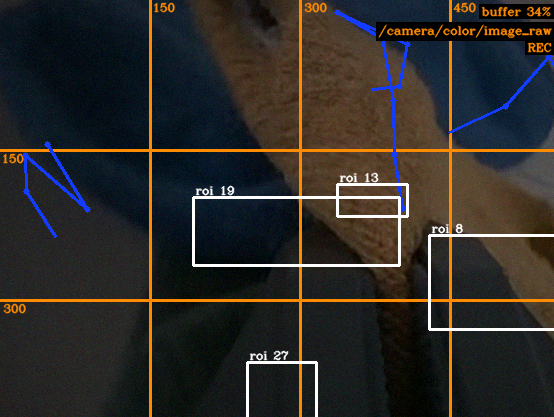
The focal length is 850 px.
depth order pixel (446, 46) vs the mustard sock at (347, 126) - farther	pixel (446, 46)
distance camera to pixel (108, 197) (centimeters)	15.4
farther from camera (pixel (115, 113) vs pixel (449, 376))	pixel (115, 113)
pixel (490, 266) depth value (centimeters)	7.8
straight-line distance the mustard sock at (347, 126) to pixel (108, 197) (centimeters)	7.5
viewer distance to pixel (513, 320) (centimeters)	7.2
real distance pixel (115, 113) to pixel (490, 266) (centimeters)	10.8
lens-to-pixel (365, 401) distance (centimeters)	6.5
